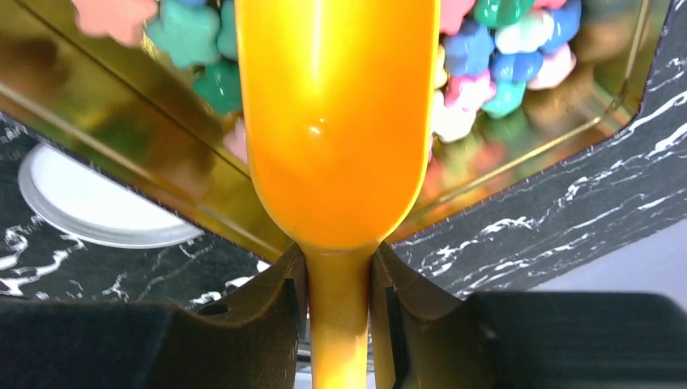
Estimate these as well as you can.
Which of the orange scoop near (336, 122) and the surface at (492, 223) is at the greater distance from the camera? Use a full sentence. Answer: In this photo, of the orange scoop near (336, 122) and the surface at (492, 223), the more distant one is the surface at (492, 223).
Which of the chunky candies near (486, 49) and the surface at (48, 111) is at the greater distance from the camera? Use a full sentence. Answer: In this photo, of the chunky candies near (486, 49) and the surface at (48, 111), the more distant one is the chunky candies near (486, 49).
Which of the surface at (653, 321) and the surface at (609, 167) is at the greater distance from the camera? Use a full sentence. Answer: In this photo, of the surface at (653, 321) and the surface at (609, 167), the more distant one is the surface at (609, 167).
